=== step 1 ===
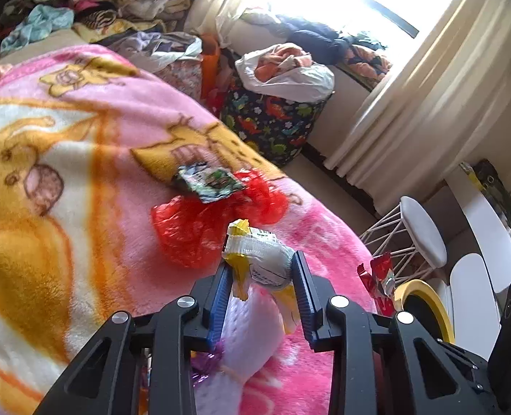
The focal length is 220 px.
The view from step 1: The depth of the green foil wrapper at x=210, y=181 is 21 cm.
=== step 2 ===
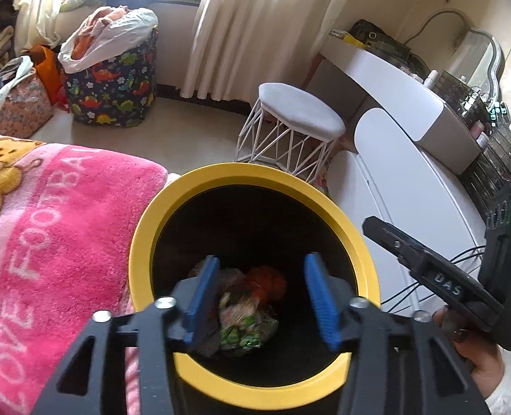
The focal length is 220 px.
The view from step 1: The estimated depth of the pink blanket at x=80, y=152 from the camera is 18 cm.
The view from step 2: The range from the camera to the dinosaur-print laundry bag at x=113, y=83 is 73 cm.
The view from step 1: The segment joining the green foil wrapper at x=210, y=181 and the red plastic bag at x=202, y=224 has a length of 5 cm.
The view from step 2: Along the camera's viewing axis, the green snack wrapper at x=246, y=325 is 32 cm out.
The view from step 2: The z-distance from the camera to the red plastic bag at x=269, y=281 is 35 cm.
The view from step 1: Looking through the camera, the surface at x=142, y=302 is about 14 cm away.
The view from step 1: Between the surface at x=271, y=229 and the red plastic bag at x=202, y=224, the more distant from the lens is the surface at x=271, y=229.
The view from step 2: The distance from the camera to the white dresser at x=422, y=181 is 40 cm.
